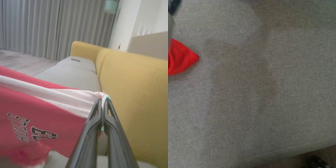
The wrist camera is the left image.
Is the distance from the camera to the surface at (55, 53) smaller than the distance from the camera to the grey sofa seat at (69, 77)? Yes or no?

No.

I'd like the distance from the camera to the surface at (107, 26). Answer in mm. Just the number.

3317

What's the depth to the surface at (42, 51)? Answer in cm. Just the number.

362.9

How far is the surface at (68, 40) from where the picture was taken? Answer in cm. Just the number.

351.4

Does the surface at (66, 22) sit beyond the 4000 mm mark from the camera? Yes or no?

No.

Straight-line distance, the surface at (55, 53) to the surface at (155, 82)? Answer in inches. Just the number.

140.1

